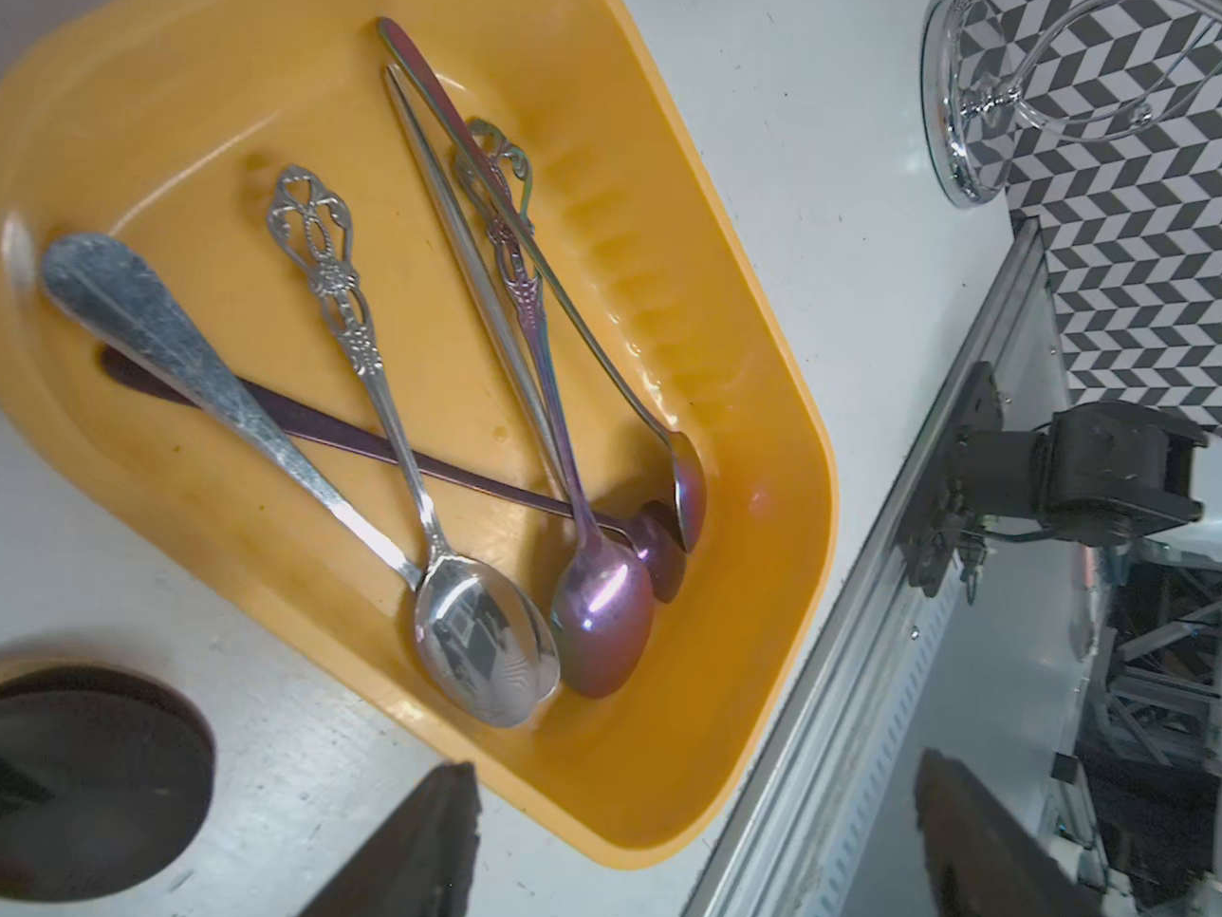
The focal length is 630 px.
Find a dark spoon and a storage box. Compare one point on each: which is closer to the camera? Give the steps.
Dark spoon: pixel (54, 783), depth ≈ 14.1 cm
Storage box: pixel (27, 132), depth ≈ 10.5 cm
Depths: 10.5 < 14.1
Closer to the camera: storage box
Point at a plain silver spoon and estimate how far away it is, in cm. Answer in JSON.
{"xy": [253, 418], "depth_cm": 17.0}
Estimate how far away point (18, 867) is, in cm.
13.7
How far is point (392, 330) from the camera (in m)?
0.204
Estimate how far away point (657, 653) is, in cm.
26.6
